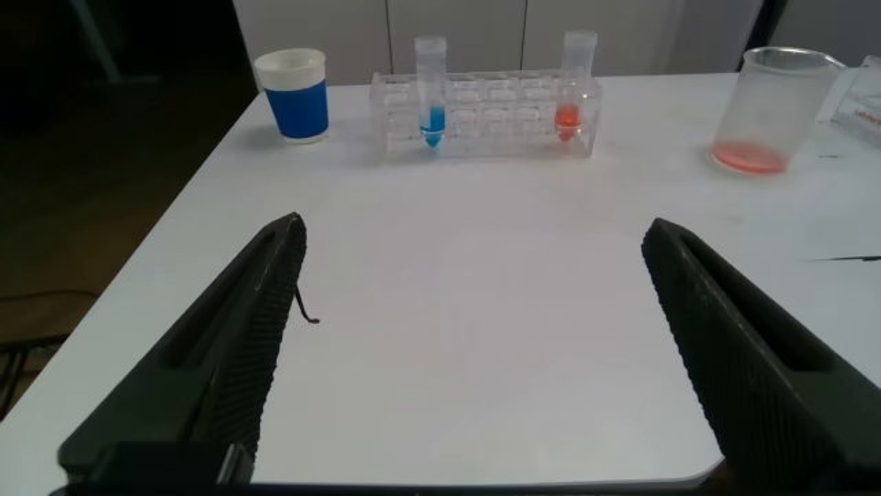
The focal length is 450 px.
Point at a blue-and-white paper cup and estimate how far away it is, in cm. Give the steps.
Position in the image: (304, 117)
Edges: (289, 50), (294, 142)
Size in pixels = √((294 − 289)² + (142 − 50)²) = 92 px
True size ≈ 10.6 cm
Distance from the camera = focal length × true size ÷ size in pixels = 450 × 10.6 ÷ 92 = 51.8 cm
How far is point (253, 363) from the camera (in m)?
0.09
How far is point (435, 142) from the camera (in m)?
0.48
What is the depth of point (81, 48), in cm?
278.3
